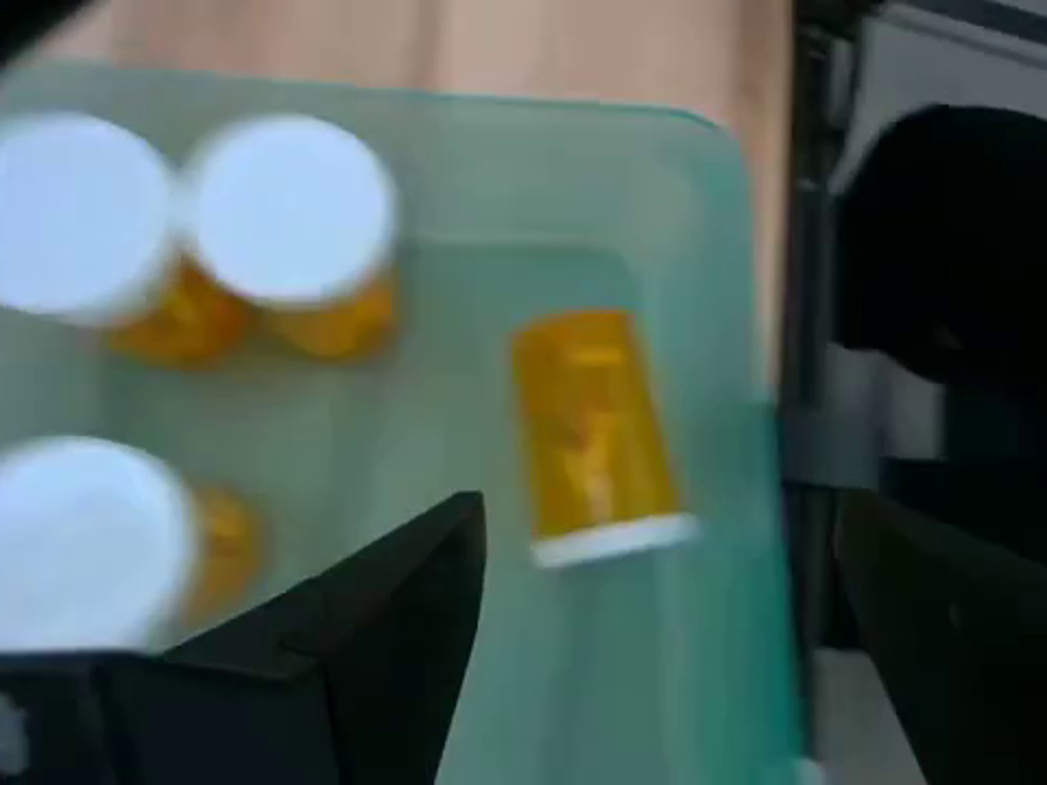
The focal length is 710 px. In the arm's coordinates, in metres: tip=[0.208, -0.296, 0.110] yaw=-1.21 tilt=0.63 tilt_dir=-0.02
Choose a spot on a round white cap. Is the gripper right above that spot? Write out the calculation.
Round white cap: pixel (49, 221)
Spot straight below the gripper: (559, 542)
Gap right in the picture ≈ -0.119 m
Gap up in the picture ≈ 0.066 m
Picture right, in the arm's axes = (cos(yaw), sin(yaw)) = (cos(-1.21), sin(-1.21)) = (0.353, -0.936)
Picture up, in the arm's axes = (-sin(yaw), cos(yaw)) = (0.936, 0.353)
Move = gap right × picture right + gap up × picture up = -0.119 × (0.353, -0.936) + 0.066 × (0.936, 0.353) = (0.020, 0.135) m
Target = tip + move = (0.208, -0.296) + (0.020, 0.135) = (0.228, -0.161) m
Length of the move = √(0.020² + 0.135²) = 0.136 m
Lined up (within 0.02 m)? 0.136 ≥ 0.02, so no
